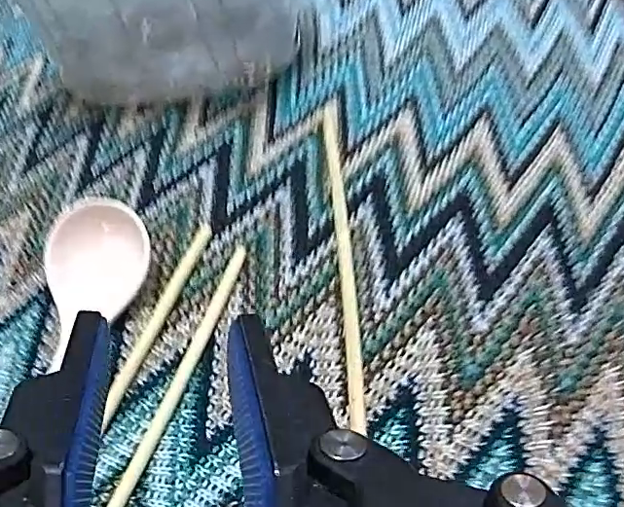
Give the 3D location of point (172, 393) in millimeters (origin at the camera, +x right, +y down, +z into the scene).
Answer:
(-51, 54, 222)

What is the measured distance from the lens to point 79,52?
0.922 ft

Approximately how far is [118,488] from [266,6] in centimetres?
22.6

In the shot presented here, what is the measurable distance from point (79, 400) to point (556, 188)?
0.761 ft

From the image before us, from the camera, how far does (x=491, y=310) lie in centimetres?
23.1

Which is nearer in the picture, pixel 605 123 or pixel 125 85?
pixel 605 123

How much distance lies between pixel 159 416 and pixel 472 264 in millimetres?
138

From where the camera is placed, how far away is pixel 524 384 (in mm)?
213

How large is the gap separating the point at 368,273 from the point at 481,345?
0.183ft

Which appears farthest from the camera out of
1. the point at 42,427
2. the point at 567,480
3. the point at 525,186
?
the point at 525,186

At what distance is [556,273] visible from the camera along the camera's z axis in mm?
236

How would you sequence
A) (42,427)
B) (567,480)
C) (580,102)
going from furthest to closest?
(580,102)
(567,480)
(42,427)

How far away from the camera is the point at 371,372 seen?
0.734 feet

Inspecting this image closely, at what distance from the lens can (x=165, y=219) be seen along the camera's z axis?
0.893ft

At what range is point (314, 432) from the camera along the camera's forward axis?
9.3 centimetres

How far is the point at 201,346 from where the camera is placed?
0.761 feet

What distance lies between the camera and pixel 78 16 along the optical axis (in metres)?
0.259

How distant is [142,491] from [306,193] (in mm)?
146

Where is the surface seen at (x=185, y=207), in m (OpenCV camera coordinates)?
(-0.059, -0.021, 0.275)

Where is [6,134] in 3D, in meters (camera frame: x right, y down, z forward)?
(-0.179, -0.069, 0.317)

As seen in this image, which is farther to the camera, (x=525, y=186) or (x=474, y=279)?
(x=525, y=186)

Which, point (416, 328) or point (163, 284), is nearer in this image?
point (416, 328)

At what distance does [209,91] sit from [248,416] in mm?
242
